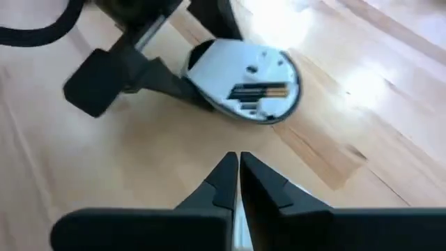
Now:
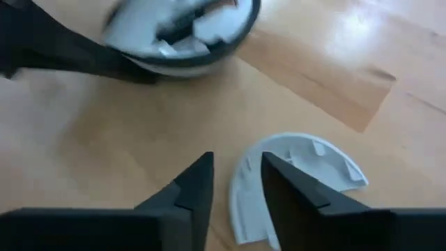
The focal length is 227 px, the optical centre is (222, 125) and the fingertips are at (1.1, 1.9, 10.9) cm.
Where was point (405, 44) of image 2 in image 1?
[380, 137]
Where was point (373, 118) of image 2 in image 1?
[345, 183]
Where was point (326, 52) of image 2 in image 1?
[324, 130]
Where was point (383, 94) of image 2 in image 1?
[355, 167]
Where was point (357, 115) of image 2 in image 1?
[334, 178]
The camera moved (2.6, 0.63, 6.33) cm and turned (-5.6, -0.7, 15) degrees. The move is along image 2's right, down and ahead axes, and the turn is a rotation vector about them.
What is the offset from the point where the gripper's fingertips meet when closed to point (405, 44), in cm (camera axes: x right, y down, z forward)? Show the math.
Same point in image 1: (380, 137)
Lens distortion: small
With the camera's turn undone = (380, 137) rotated by (5.6, 0.7, -15) degrees = (380, 73)
Parallax in y = 73 - 44 = 29 px
Pixels from centre = 73 - 125 = -52 px
Depth = (focal length * move down - pixels from centre * move ahead) / parallax = (227 * 0.63 - (-52) * 6.33) / 29 = (143.01 - (-329.16)) / 29 = 472.17 / 29 = 16.3 cm
Right of the camera ≈ 13.4 cm
Down from the camera ≈ -5.9 cm
Offset = (right, down, depth) - fingertips = (13.4, -5.9, 16.3) - (1.1, 1.9, 10.9) = (12.3, -7.8, 5.4) cm
Between the fingers? no
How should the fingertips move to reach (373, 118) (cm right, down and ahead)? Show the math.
Same point in image 1: (345, 183)
Lens distortion: small
With the camera's turn undone = (345, 183) rotated by (5.6, 0.7, -15) degrees = (355, 127)
Parallax in x = 355 - 373 = -18 px
Pixels from centre = 355 - 222 = 133 px
Depth = (focal length * move right - pixels from centre * move ahead) / parallax = (227 * 2.6 - 133 * 6.33) / (-18) = (590.2 - 841.89) / (-18) = -251.69 / (-18) = 14.0 cm
Right of the camera = (x - centre x) * depth / focal length = (373 - 222) * 14.0 / 227 = 9.3 cm
Down from the camera = (y - centre y) * depth / focal length = (118 - 125) * 14.0 / 227 = -0.4 cm
Offset = (right, down, depth) - fingertips = (9.3, -0.4, 14.0) - (1.1, 1.9, 10.9) = (8.2, -2.3, 3.1) cm
Between the fingers? no
